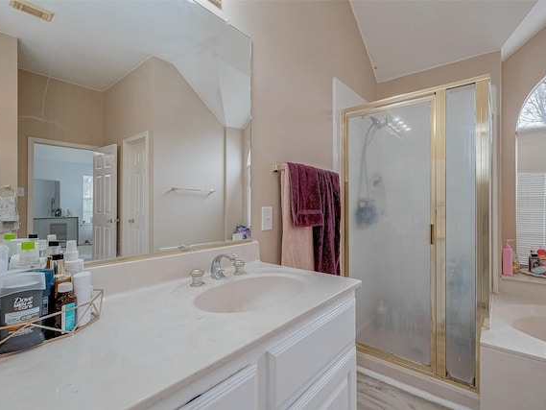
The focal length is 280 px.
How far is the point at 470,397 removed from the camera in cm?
146

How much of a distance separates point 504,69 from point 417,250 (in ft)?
5.73

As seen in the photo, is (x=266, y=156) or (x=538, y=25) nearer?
(x=266, y=156)

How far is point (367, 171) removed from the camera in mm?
1959

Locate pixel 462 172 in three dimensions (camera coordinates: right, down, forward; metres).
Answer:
(1.06, -0.18, 1.54)

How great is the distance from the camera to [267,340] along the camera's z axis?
624 mm

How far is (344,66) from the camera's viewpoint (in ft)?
6.81

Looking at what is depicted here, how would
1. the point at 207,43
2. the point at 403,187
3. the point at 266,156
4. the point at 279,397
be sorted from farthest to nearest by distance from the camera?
the point at 403,187 > the point at 266,156 > the point at 207,43 > the point at 279,397

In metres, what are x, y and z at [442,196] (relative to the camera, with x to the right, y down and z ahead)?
(0.99, -0.05, 1.60)

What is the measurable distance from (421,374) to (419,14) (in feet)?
8.01

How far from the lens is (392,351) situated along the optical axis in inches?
70.7

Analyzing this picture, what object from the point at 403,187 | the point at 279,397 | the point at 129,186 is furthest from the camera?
the point at 403,187

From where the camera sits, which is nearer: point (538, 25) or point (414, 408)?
point (414, 408)

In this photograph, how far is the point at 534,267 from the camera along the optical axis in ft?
6.78

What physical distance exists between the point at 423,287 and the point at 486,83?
1.20 metres

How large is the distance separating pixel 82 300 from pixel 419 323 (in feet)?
5.93

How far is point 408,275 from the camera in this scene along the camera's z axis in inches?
70.7

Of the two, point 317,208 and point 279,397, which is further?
point 317,208

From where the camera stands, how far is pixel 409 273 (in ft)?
5.87

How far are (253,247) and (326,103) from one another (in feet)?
3.73

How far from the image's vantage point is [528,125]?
216cm

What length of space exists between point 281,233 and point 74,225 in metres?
0.93

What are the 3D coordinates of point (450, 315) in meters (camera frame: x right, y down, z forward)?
(1.02, 0.64, 1.58)
